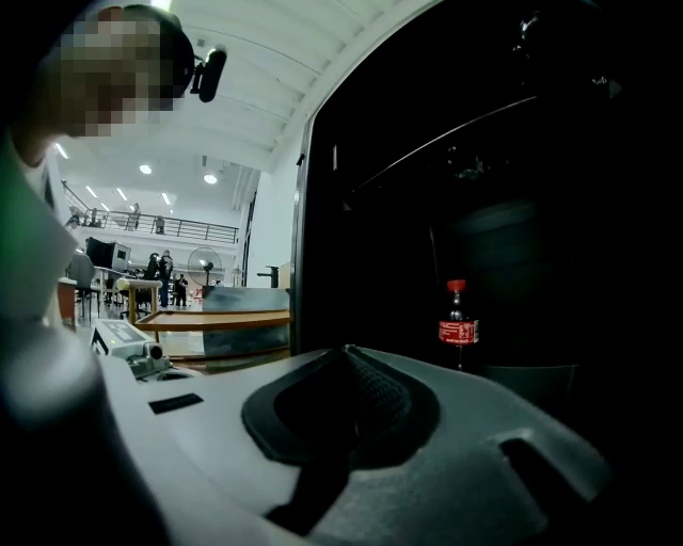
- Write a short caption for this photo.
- A wide-angle gripper view shows a red-capped bottle in a dark area beside a bright, busy hall.
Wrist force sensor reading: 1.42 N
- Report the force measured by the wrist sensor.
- The wrist force sensor reads 1.42 N.
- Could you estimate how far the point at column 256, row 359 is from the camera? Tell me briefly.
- 659 mm.
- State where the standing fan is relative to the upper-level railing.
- Below the railing, on the lower floor
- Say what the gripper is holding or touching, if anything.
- The gripper does not appear to be holding anything.
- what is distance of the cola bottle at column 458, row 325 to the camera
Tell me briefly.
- 184 mm, roughly.
